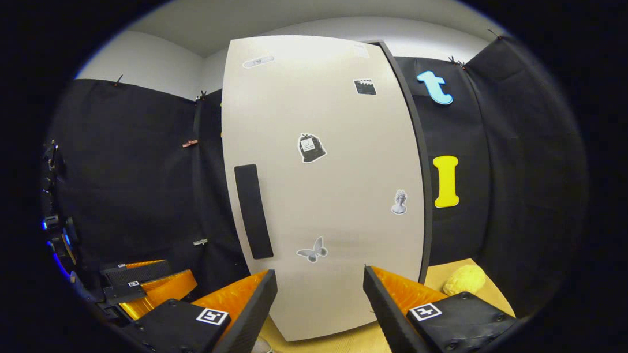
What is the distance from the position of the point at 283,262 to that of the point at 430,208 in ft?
0.331

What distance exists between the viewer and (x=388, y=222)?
0.099 meters

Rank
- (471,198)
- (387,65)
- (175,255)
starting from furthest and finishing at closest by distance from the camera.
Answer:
1. (175,255)
2. (471,198)
3. (387,65)

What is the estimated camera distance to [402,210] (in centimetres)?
9.8

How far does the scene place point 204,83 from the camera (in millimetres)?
902

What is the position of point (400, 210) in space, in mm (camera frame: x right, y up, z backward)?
(50, -22, -98)

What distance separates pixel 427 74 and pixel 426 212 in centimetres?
30.7

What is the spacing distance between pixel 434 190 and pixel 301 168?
9.26 inches

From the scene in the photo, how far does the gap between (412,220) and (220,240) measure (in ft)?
1.423

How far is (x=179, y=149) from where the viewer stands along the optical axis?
1.279ft

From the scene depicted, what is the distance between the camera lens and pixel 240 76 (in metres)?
0.111

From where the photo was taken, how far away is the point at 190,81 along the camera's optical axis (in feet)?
2.920

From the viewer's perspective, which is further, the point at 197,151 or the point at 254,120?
the point at 197,151

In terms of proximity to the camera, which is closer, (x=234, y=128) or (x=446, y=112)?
(x=234, y=128)

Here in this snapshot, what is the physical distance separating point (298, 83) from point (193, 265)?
0.563m

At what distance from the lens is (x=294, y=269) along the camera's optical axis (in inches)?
4.25

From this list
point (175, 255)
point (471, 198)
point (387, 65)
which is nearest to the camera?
point (387, 65)

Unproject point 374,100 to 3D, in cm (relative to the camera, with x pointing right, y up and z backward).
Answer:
(3.6, 5.2, -9.9)

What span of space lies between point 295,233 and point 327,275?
0.041 metres

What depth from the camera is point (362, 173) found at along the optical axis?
0.101 m

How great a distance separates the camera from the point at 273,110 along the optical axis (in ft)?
0.352

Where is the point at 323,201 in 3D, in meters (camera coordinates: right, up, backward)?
(0.005, -0.016, -0.104)

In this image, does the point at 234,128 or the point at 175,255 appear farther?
the point at 175,255
